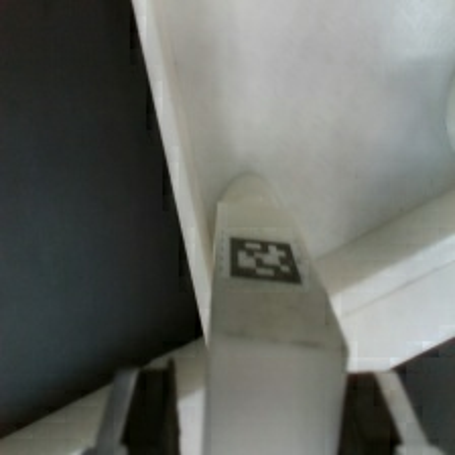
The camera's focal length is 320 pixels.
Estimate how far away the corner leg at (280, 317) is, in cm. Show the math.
Physical span ≈ 3.0 cm
Endpoints: (212, 316), (336, 319)
Span in the image = √((336 - 212)² + (319 - 316)²) = 124 px
Distance = focal length · physical span / span in the image = 320 · 3.0 / 124 = 7.7 cm
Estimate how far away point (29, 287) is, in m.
0.17
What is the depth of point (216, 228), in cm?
11.2
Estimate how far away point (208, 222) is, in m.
0.16
